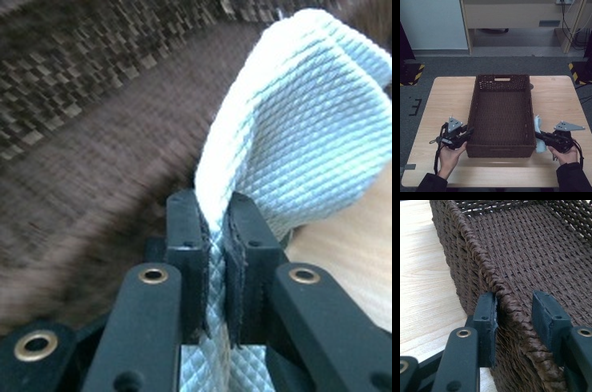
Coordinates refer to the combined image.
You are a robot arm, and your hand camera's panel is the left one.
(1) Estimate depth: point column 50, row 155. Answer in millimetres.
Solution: about 319 mm
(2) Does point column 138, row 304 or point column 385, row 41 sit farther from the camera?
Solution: point column 385, row 41
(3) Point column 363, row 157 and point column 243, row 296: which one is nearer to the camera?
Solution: point column 243, row 296
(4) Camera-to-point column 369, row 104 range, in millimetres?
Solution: about 108 mm
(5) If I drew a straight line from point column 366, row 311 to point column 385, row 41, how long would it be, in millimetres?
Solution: about 156 mm
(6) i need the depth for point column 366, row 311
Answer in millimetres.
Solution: about 184 mm
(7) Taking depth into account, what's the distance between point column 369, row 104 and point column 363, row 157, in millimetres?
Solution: about 20 mm
